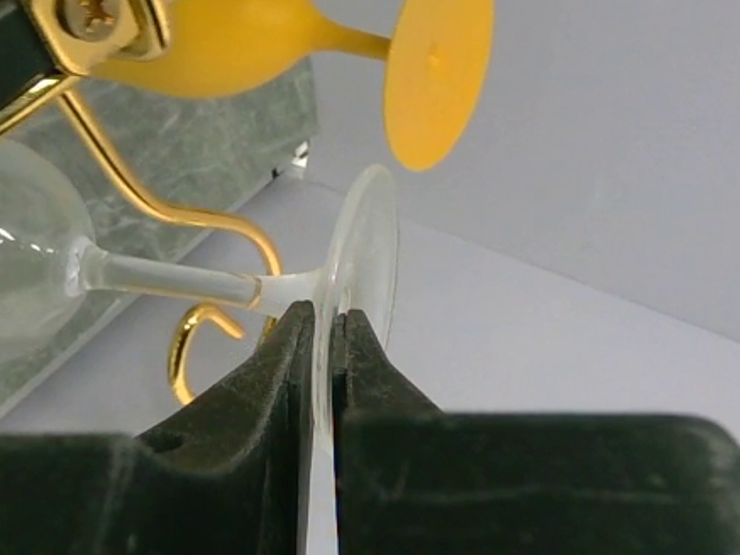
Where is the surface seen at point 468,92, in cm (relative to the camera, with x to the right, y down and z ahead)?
(3.7, -7.0, 24.7)

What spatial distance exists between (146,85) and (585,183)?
14.41 inches

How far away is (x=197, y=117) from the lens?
1.681ft

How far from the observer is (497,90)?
516 mm

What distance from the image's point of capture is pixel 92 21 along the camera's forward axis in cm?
7.9

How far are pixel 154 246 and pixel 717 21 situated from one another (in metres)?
0.426

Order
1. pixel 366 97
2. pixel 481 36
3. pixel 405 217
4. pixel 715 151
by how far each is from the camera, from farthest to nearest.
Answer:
pixel 405 217 > pixel 366 97 > pixel 715 151 > pixel 481 36

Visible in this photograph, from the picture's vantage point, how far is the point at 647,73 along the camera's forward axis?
444 mm

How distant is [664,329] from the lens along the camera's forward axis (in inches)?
21.19

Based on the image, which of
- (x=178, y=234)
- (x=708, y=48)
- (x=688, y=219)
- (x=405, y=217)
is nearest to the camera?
(x=708, y=48)

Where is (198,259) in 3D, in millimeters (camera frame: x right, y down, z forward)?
(-156, -17, 602)

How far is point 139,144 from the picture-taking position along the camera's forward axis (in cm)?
47.2

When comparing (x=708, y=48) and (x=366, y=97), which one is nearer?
(x=708, y=48)

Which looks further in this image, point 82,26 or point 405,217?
point 405,217

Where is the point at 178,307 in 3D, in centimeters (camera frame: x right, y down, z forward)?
(-16.5, 2.5, 57.2)

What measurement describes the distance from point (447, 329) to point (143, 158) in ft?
0.896

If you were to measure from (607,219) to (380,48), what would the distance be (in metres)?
0.354

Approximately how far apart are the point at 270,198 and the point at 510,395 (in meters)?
0.311

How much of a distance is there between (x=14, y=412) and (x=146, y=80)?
34.9 cm

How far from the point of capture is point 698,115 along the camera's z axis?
0.443 m

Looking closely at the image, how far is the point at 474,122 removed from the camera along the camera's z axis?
0.544 m

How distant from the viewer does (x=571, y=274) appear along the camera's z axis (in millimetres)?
578
